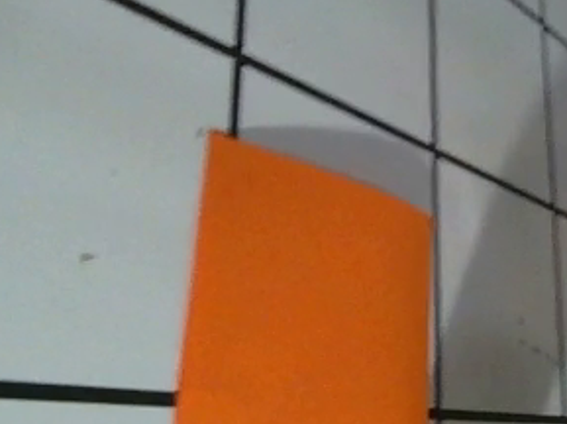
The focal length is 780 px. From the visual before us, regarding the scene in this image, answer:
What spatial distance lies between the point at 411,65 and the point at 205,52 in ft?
0.335

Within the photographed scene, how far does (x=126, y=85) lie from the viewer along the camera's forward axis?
0.669 feet

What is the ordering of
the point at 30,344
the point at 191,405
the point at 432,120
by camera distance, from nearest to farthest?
the point at 30,344 < the point at 191,405 < the point at 432,120

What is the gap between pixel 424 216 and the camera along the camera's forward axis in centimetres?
28.5

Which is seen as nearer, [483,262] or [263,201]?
[263,201]

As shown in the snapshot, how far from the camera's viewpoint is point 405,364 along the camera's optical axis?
0.259 meters

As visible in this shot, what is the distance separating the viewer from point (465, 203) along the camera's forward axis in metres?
0.308

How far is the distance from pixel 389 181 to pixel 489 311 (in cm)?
7.6

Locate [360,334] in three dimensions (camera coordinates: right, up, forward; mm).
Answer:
(25, -39, 246)

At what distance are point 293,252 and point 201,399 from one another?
0.054 m

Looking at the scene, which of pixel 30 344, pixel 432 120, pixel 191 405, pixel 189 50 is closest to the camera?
pixel 30 344

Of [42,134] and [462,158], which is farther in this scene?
[462,158]

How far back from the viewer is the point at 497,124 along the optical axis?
33.8 centimetres

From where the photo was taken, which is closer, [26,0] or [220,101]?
[26,0]

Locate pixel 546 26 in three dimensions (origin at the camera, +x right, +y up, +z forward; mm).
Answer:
(137, 97, 395)

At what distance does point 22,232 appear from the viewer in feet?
0.581

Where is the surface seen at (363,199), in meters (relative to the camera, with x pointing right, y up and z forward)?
(0.027, 0.004, 0.262)

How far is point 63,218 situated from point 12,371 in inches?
1.42

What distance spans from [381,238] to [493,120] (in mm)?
106

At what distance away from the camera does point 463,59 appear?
1.078ft

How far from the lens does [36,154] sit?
183 millimetres

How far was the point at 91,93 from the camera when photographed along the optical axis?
19.6 cm

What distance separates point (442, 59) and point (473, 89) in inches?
0.95
